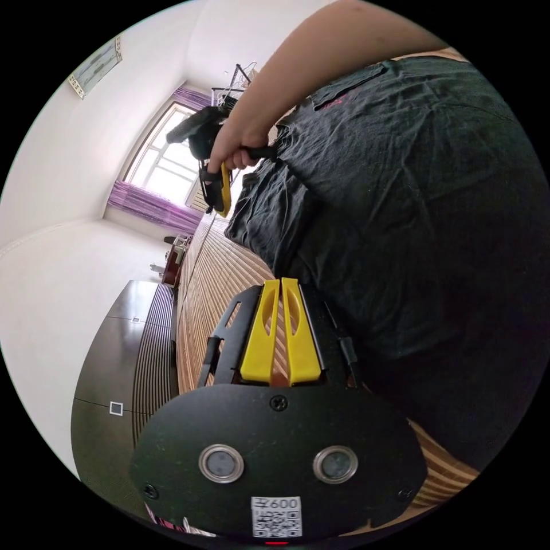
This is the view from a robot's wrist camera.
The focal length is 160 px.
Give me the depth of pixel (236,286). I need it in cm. 38.7
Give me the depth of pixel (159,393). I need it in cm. 81.2
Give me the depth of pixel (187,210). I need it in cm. 442.3
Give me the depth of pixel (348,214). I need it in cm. 18.5
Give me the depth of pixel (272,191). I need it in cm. 35.8
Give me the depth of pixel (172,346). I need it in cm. 130.1
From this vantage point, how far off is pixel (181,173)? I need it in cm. 394.9
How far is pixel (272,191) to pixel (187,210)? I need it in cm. 538.3
